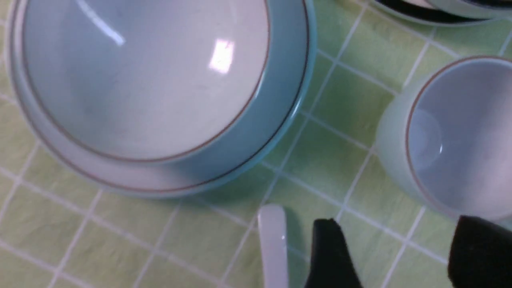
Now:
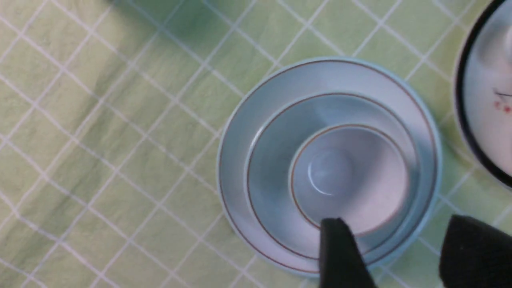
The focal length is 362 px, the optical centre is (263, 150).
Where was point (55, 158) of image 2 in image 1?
out of view
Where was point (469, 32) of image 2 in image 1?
out of view
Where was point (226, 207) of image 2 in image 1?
[34, 122]
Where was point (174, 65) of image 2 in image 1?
out of view
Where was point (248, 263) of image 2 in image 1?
[95, 197]
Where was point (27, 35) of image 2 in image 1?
out of view
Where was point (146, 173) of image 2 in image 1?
out of view
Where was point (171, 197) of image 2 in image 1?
out of view
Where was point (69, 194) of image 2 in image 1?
out of view
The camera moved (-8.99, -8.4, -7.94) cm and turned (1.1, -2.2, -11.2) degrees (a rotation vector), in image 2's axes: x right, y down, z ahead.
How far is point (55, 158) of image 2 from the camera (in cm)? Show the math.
In image 1: out of view, so can't triangulate
Depth by eye ≈ 31.6 cm
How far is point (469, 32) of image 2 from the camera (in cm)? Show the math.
In image 1: out of view, so can't triangulate
Depth by eye ≈ 28.0 cm
